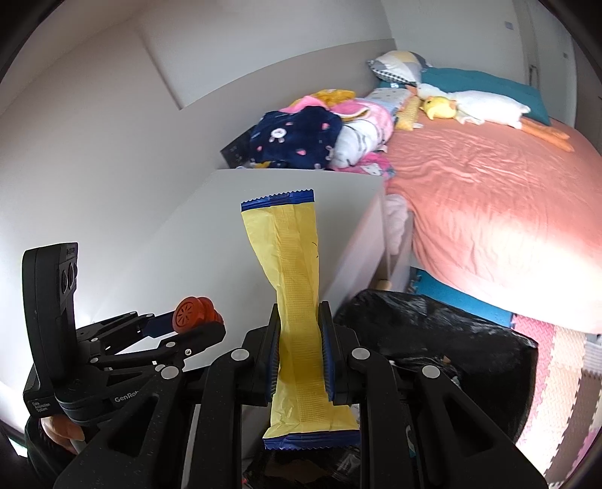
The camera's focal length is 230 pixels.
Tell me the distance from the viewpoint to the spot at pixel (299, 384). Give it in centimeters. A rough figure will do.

9 centimeters

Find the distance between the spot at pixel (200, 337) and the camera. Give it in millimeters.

144 millimeters

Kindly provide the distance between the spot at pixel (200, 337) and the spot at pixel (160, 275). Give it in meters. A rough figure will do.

0.32 meters

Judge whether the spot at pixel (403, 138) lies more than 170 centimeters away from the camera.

nope

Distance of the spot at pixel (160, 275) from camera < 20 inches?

yep

